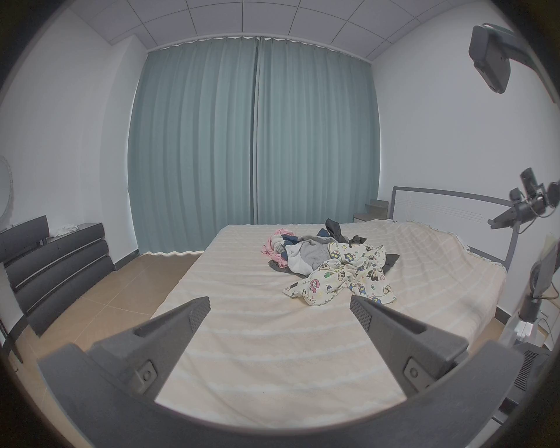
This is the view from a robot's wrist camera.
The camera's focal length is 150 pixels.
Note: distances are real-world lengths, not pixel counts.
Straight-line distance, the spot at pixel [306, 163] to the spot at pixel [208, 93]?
1.42 meters.
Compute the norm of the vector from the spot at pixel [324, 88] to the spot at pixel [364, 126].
0.74 meters.
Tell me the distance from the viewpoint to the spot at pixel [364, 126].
1.65 meters.
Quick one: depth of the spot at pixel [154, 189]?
1.44 meters.
